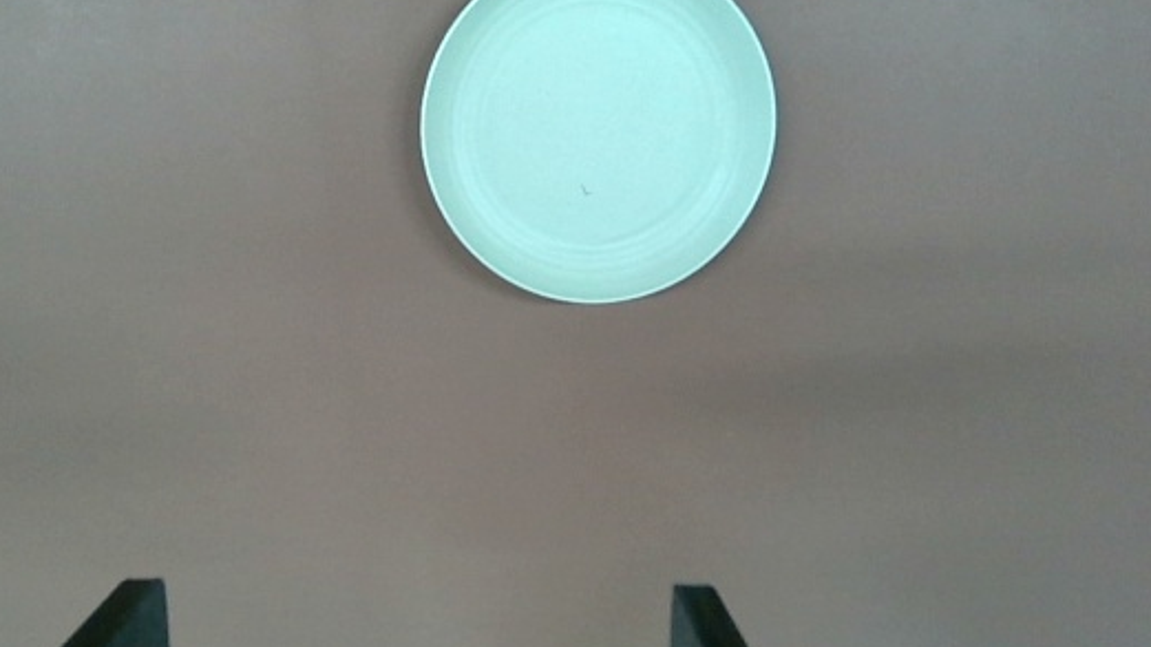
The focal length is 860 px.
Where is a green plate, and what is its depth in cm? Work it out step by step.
Pixel: (597, 122)
Edges: (420, 123), (776, 123)
Apparent size = 776 - 420 = 356 px
Physical size ≈ 22.5 cm
Distance = focal length · physical size / apparent size = 860 · 22.5 / 356 = 54.4 cm
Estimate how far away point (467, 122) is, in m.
0.56
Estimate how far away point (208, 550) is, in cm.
64.2
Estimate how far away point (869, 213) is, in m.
0.57
